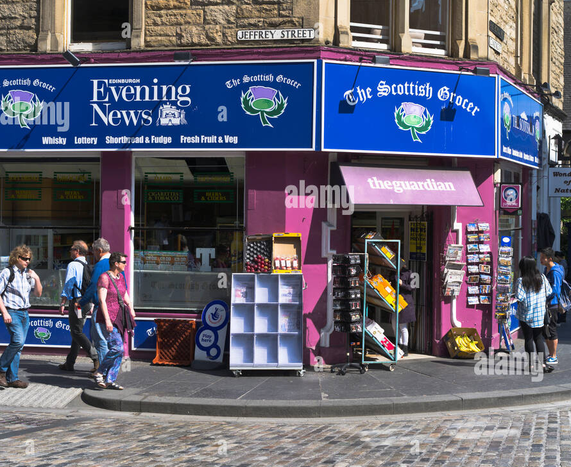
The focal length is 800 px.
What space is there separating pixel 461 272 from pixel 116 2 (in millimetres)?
6894

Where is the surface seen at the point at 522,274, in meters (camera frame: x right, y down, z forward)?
(3.46, 0.59, 11.58)

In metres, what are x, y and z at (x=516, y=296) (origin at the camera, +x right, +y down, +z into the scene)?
(3.37, 0.91, 11.56)

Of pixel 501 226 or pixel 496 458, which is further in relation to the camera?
pixel 501 226

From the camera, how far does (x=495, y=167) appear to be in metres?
13.0

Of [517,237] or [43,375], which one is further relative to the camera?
[517,237]

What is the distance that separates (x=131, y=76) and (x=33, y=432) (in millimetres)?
5929

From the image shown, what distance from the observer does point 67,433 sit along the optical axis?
8178 mm

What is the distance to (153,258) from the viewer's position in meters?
12.6

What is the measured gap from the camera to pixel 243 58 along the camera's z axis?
11.8 m

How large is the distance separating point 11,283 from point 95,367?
154 cm

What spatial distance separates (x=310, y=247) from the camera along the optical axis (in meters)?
11.8

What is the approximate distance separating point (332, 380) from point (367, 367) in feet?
3.52

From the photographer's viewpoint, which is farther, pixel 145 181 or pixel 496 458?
pixel 145 181

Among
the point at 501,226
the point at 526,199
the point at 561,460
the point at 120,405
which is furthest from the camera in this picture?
the point at 526,199

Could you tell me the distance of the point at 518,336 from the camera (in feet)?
49.5

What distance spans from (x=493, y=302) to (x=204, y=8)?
21.2 feet

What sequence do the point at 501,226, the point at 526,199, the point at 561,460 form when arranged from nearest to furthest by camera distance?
1. the point at 561,460
2. the point at 501,226
3. the point at 526,199

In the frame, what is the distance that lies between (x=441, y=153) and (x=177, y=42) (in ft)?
14.2

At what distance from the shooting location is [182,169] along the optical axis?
12.4 m

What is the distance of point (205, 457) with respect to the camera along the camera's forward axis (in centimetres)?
711

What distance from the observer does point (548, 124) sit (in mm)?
18594

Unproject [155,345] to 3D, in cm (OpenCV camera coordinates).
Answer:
(-198, 171, 1234)
